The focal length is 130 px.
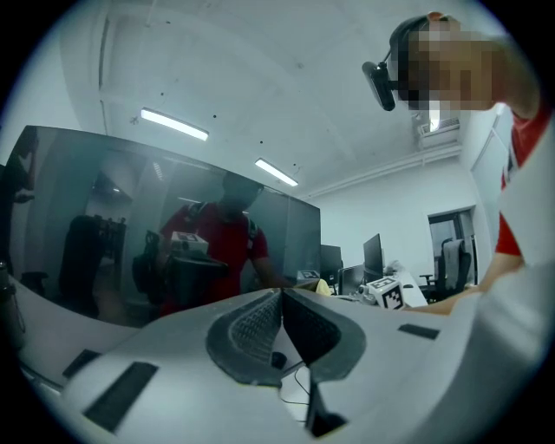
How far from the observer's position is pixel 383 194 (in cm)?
243.8

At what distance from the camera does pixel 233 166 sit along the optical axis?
10.344 ft

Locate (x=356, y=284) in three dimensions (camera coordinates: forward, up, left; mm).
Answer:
(1063, -589, -735)

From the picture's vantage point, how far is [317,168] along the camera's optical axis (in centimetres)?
333.0

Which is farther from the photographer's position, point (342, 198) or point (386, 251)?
point (342, 198)

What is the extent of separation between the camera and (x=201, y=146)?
2.45m

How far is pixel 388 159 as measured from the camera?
256.2cm

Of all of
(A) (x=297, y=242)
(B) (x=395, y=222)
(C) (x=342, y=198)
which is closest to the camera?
(A) (x=297, y=242)

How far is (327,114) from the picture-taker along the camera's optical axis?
6.210 ft

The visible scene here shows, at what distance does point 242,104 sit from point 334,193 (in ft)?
9.61

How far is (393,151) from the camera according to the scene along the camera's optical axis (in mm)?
2311

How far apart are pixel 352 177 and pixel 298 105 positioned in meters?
1.96

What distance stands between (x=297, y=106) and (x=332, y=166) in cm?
187.0

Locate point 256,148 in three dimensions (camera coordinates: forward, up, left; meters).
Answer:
(2.748, 1.681, 0.522)

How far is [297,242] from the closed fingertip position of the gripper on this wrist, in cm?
16.0

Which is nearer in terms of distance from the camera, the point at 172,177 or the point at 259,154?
the point at 172,177

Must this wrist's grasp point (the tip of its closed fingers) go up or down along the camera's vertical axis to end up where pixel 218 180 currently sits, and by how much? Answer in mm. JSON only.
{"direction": "up", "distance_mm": 118}

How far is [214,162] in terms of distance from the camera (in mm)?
2920

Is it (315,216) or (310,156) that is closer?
(315,216)

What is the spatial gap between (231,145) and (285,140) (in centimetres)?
119.8

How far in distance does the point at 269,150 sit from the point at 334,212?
87.17 inches

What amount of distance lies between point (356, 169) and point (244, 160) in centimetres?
296.7

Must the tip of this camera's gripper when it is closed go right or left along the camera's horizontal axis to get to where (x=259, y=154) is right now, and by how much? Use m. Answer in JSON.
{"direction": "left", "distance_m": 0.471}

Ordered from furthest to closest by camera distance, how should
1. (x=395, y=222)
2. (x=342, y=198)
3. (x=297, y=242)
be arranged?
(x=342, y=198) > (x=395, y=222) > (x=297, y=242)

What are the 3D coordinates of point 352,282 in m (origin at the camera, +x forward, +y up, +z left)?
(1.005, -0.533, -0.647)

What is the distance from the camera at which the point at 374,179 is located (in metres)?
2.63

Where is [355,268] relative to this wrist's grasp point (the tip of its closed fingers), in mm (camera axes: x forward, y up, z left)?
(955, -375, -698)
